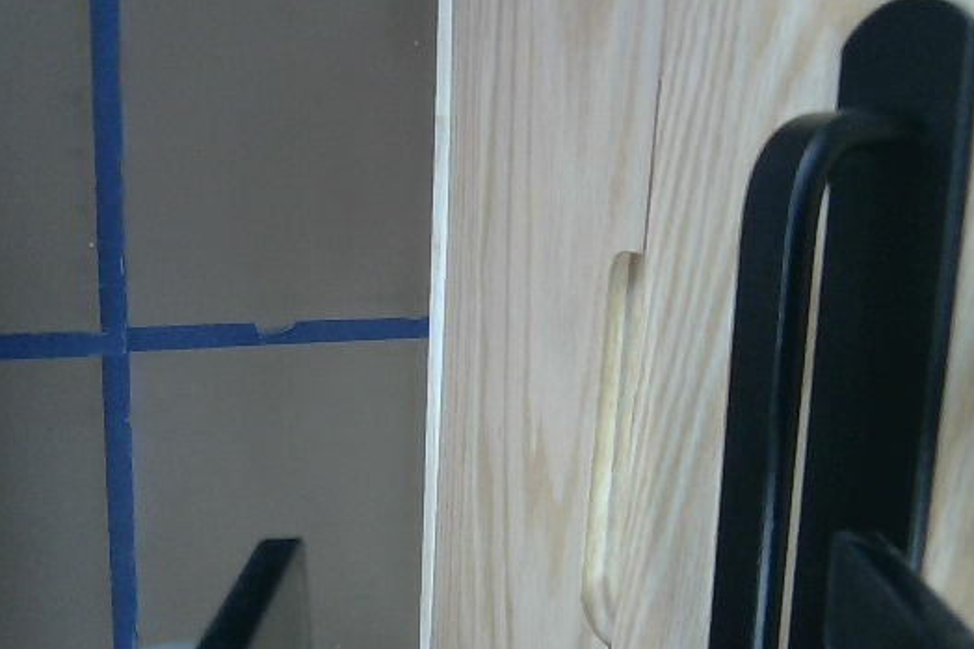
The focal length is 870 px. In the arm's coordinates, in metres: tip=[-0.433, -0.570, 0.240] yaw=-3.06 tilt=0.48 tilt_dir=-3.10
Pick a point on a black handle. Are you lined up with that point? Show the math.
Black handle: pixel (887, 157)
Where the gripper would land: (284, 334)
Gap right in the picture ≈ 0.065 m
Gap up in the picture ≈ 0.071 m
Picture right, in the arm's axes = (cos(yaw), sin(yaw)) = (cos(-3.06), sin(-3.06)) = (-0.997, -0.082)
Picture up, in the arm's axes = (-sin(yaw), cos(yaw)) = (0.082, -0.997)
Move = gap right * picture right + gap up * picture up = 0.065 * (-0.997, -0.082) + 0.071 * (0.082, -0.997) = (-0.059, -0.076) m
Target = tip + move = (-0.433, -0.570) + (-0.059, -0.076) = (-0.492, -0.646) m
Length of the move = sqrt((-0.059)^2 + (-0.076)^2) = 0.096 m
Lined up (within 0.02 m)? 0.096 >= 0.02, so no
